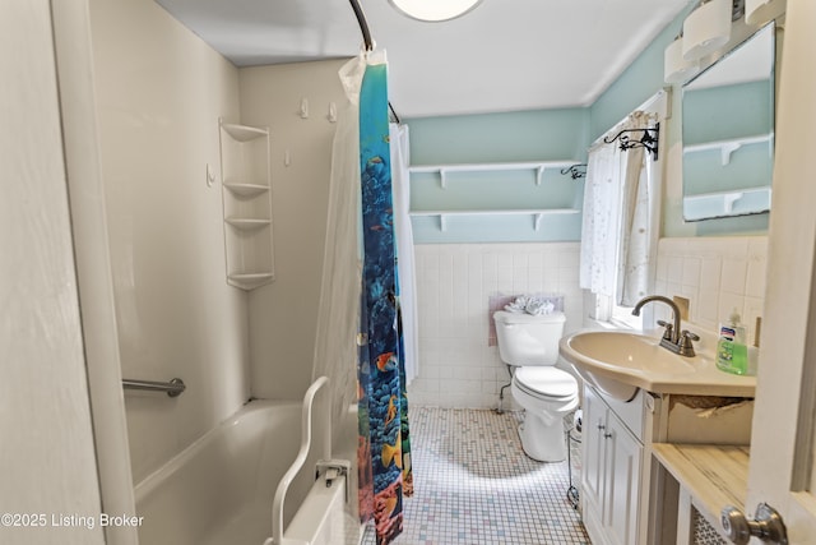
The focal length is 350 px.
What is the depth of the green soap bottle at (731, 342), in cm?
114.1
